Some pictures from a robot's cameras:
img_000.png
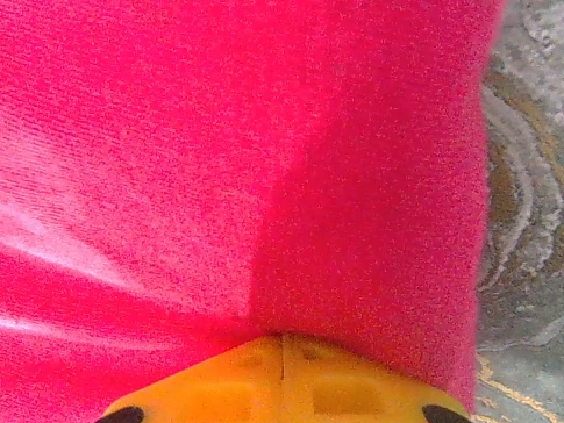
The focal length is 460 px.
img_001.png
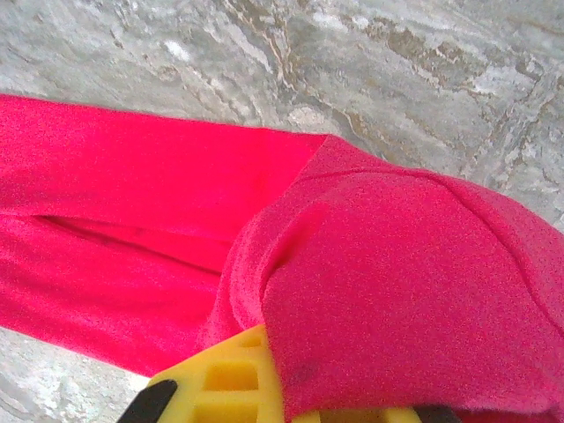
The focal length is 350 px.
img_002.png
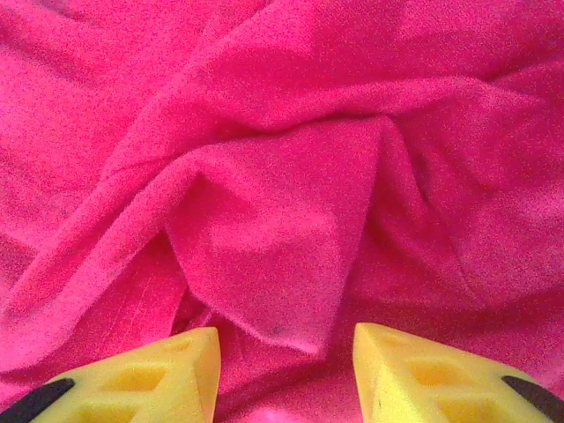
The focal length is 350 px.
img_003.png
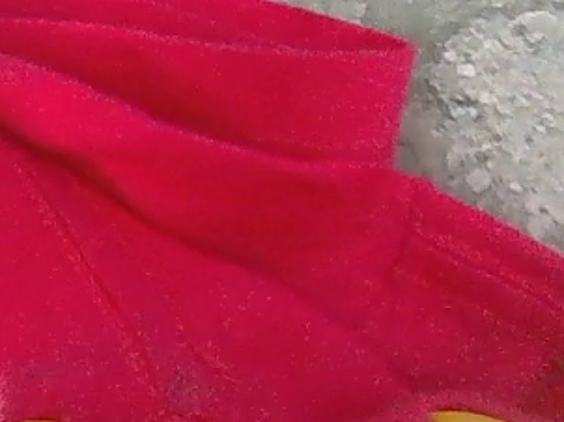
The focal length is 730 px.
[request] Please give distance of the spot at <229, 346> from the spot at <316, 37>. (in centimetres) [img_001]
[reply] 33.6 cm
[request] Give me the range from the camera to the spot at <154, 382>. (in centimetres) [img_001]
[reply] 6.4 cm
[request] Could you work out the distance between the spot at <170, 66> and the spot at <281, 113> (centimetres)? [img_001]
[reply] 12.6 cm
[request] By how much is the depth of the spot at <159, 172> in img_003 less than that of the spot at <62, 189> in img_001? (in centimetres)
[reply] 21.5 cm
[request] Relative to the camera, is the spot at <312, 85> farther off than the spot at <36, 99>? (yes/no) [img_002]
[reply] No
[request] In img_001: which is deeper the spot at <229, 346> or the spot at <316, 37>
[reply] The spot at <316, 37>
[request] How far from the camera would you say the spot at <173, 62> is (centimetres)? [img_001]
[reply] 34.9 cm
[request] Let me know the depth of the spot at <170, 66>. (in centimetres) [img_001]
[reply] 34.8 cm
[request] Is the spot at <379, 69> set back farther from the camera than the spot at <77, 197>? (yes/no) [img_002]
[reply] No
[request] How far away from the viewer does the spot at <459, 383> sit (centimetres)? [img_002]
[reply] 6.7 cm
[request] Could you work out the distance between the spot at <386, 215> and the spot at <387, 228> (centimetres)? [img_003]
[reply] 0.2 cm
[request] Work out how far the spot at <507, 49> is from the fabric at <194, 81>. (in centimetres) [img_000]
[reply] 5.0 cm
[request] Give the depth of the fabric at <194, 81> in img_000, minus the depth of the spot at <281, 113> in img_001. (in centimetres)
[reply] -25.9 cm
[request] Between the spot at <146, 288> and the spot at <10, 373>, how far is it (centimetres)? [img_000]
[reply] 5.0 cm
